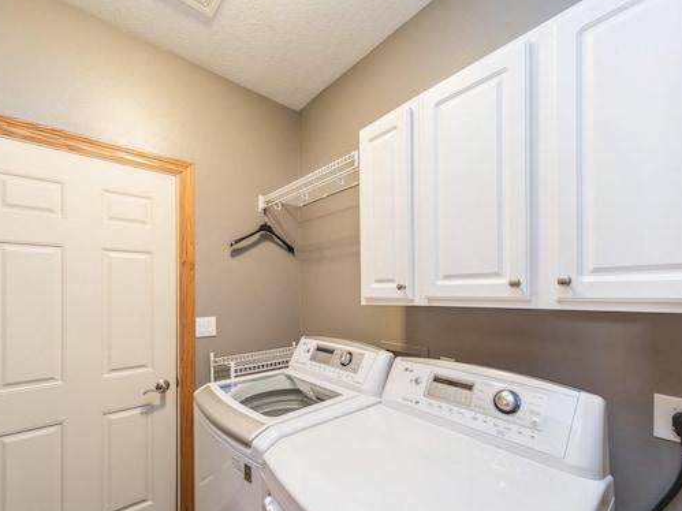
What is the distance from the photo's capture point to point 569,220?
0.83 metres

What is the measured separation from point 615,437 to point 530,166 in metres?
0.90

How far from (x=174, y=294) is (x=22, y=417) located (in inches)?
31.7

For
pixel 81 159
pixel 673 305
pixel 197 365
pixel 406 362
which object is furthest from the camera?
pixel 197 365

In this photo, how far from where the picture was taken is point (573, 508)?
2.11ft

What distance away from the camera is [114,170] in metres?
1.62

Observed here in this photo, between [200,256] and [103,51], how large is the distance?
3.73ft

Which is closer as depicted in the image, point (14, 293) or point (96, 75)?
point (14, 293)

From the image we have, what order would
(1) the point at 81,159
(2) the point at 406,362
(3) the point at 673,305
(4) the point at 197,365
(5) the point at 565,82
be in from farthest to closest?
(4) the point at 197,365, (1) the point at 81,159, (2) the point at 406,362, (5) the point at 565,82, (3) the point at 673,305

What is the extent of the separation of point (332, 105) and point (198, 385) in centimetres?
196

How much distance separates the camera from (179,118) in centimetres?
187

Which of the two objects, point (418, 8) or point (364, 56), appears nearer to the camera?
point (418, 8)

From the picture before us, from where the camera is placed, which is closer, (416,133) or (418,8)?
(416,133)

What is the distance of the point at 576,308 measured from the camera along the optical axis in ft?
2.68

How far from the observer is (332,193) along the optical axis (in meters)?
1.91

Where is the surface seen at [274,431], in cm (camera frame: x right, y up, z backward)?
(-20, -52, -91)

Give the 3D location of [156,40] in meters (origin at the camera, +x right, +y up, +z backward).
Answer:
(-1.02, 1.18, -1.77)

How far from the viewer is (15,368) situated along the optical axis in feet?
4.31

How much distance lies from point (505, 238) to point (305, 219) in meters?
1.56

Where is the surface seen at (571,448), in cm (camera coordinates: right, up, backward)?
(56, -47, -77)

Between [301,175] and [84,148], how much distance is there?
1.30 meters

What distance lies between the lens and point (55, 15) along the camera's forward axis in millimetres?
1510

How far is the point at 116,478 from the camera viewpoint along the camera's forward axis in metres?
1.52
